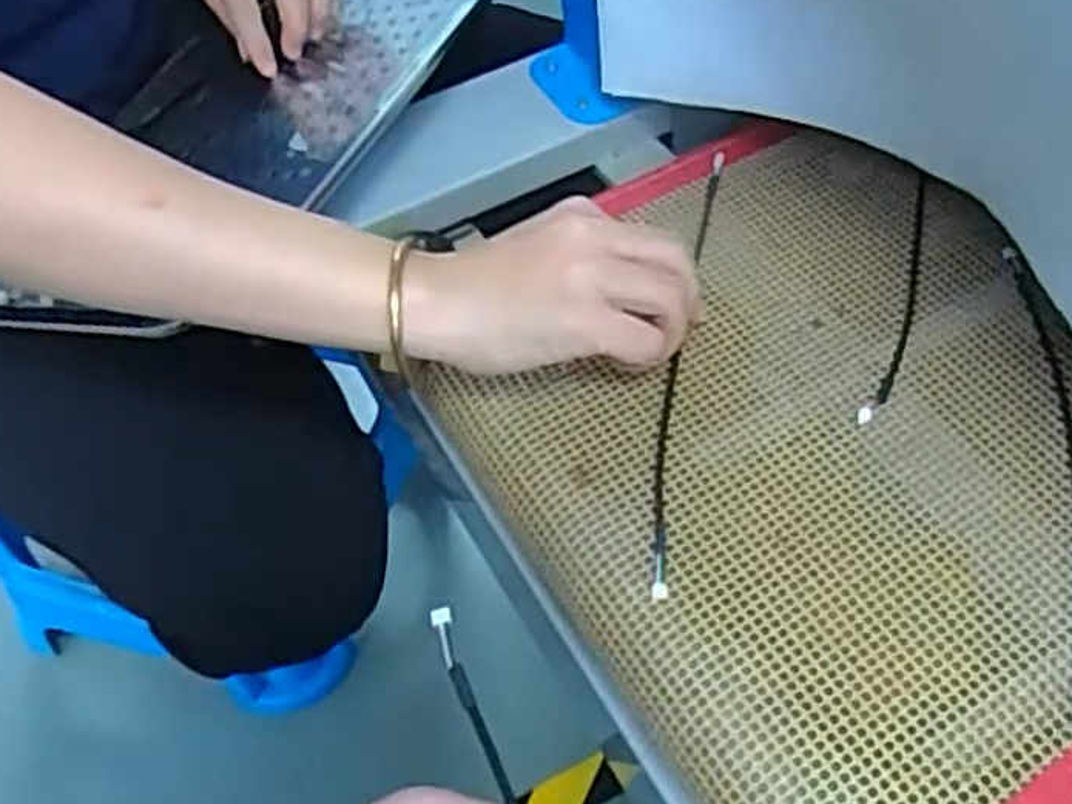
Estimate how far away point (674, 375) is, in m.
0.52
